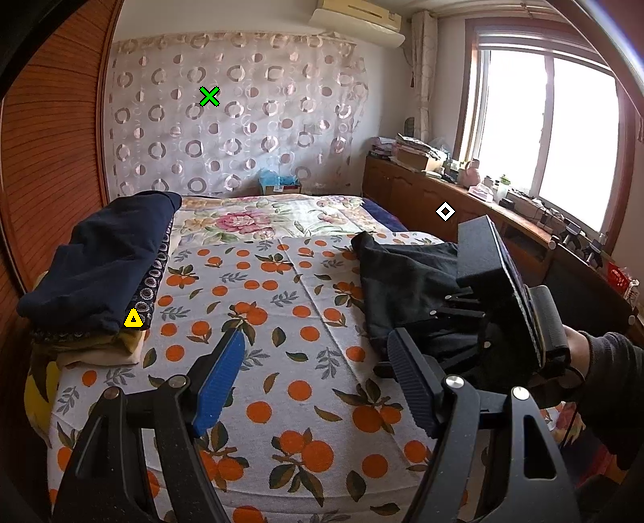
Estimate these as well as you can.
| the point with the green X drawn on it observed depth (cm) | 137.4 |
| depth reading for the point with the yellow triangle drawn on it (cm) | 17.1 |
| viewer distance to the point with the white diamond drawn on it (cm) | 145.9 |
